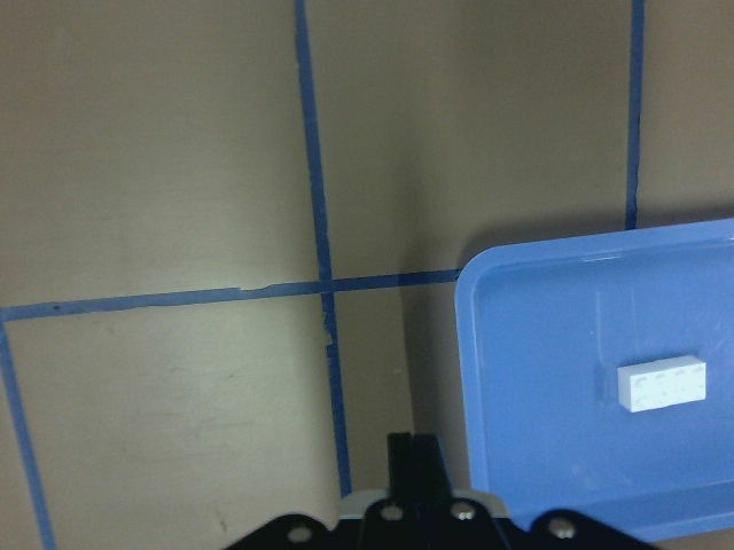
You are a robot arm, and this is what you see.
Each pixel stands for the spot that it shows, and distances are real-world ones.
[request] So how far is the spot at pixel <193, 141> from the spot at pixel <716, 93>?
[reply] approx. 0.390 m
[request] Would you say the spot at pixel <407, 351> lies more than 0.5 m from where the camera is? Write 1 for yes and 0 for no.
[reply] 0
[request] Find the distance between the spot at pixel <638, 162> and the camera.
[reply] approx. 0.406 m
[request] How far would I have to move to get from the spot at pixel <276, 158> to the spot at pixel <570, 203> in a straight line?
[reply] approx. 0.224 m
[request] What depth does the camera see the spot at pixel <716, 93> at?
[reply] approx. 0.401 m
